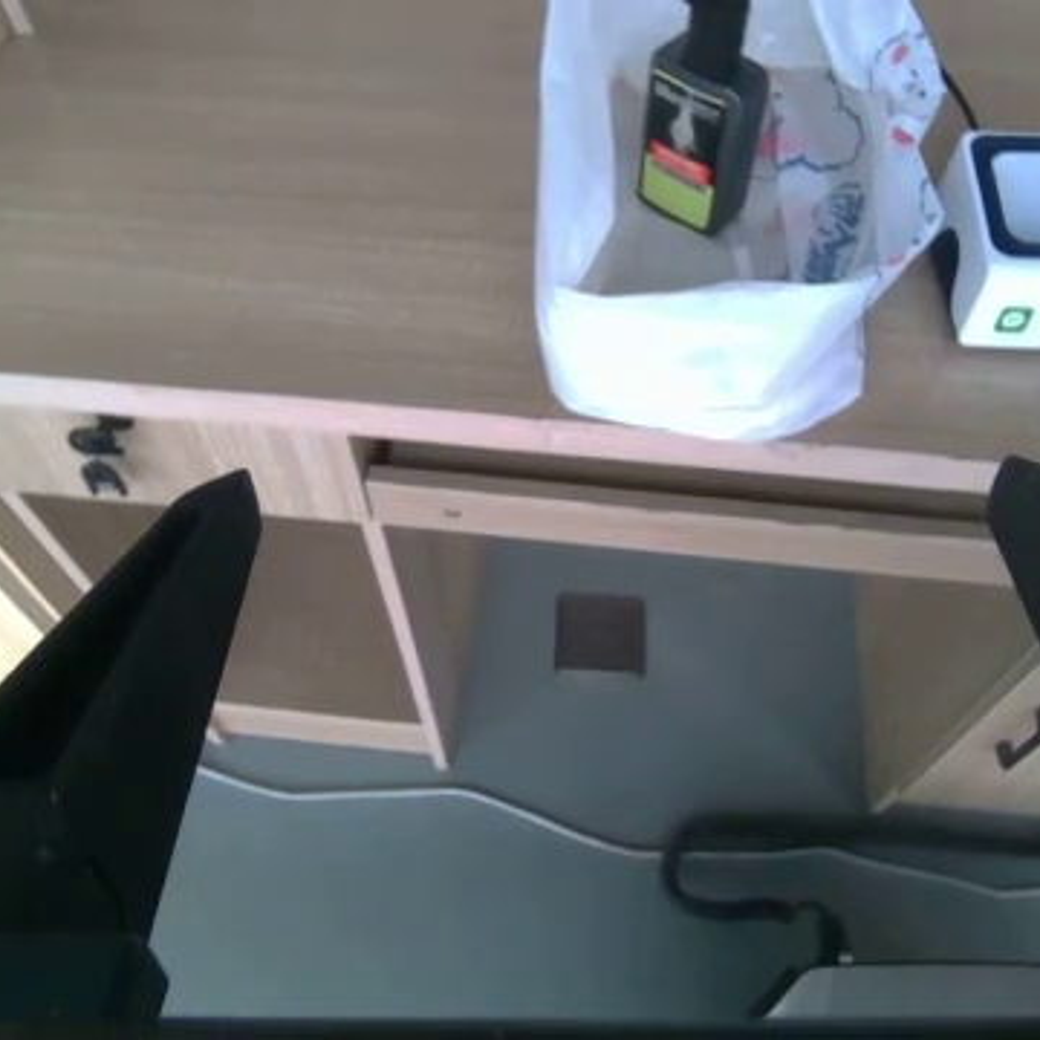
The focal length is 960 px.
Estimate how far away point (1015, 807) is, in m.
1.019
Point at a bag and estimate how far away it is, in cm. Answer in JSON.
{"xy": [700, 330], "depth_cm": 41.7}
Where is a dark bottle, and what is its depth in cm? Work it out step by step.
Pixel: (709, 85)
Opposite edges: (648, 109), (760, 121)
Span in the image = √((760 − 648)² + (121 − 109)²) = 113 px
True span ≈ 6.2 cm
Distance = focal length × true span ÷ span in the image = 960 × 6.2 ÷ 113 = 52.7 cm
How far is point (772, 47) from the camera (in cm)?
59.9
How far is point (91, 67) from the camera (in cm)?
67.2
